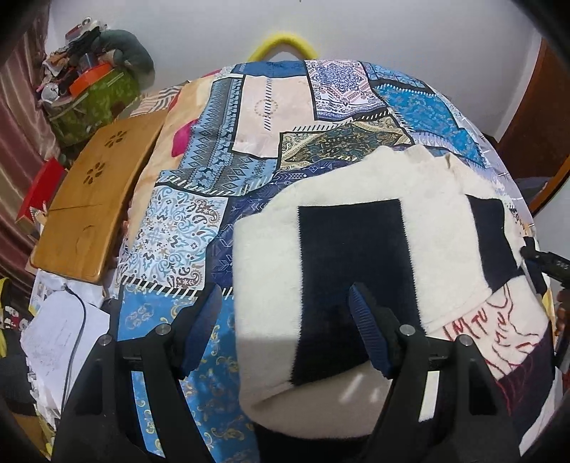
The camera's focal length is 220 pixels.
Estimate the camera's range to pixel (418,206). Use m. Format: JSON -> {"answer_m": 0.199}
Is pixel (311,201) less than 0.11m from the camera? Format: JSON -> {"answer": false}
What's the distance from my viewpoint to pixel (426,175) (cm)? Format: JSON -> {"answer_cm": 21.9}
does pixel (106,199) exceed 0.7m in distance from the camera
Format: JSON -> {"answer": false}
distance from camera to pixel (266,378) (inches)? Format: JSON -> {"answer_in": 4.9}
